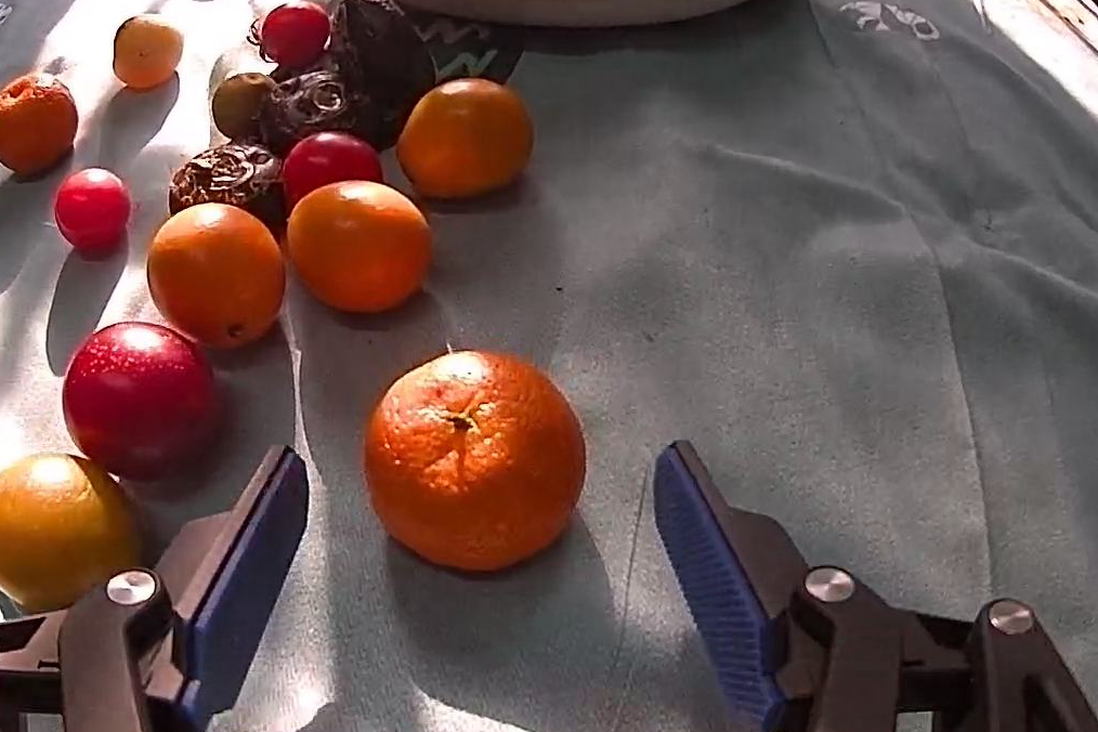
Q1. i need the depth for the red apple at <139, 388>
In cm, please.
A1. 13.5 cm.

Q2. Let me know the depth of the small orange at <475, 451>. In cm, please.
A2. 11.9 cm.

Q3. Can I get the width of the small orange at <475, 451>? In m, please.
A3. 0.043 m.

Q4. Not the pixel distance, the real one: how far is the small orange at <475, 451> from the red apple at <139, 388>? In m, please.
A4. 0.078 m.

